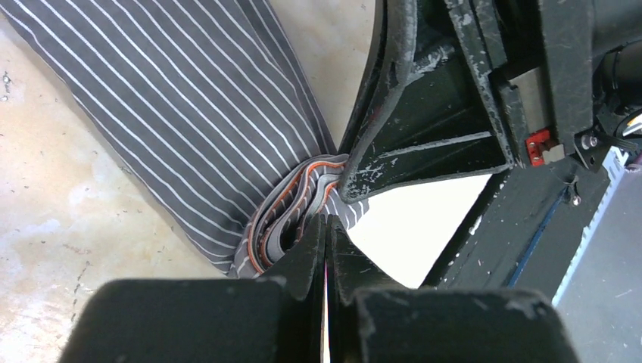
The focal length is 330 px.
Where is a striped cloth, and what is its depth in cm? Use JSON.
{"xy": [179, 71], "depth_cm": 14.7}
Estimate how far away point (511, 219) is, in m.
0.261
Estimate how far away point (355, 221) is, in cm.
18.2
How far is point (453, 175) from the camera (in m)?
0.145
